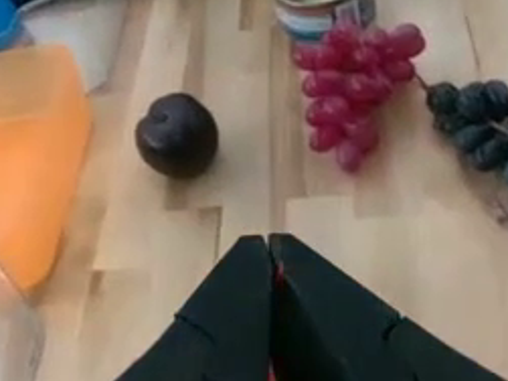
(1) If someone behind the camera can't find the red fruit at pixel (326, 136), should I say check to the left or right of the dark fruit at pixel (177, 134)?
Solution: right
(2) Which way could the dark fruit at pixel (177, 134) slide in the image and risk hitting the red fruit at pixel (326, 136), left or right?
Solution: right
